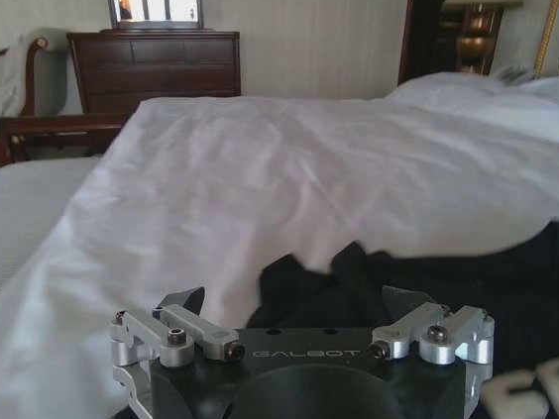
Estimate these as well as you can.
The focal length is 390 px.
Tell me how far into the scene the spot at (266, 57) sits, measured from the camera. Round it.
=> 3.3 m
Tell me how far into the scene the spot at (442, 56) sits, measured from the camera. Round it.
=> 3.3 m
Tell me how far into the scene the spot at (9, 52) sits, measured from the camera. Round it.
=> 2.6 m
Tell me how far into the scene the spot at (231, 294) sits, measured from the camera. Round it.
=> 0.4 m
Tell me how far into the scene the spot at (2, 77) sits, measured from the camera. Round it.
=> 2.8 m
Tell me how far into the scene the spot at (524, 98) sits, measured from the camera. Round it.
=> 1.1 m
does the camera sit more than 1 m from the spot at (342, 190)
=> no
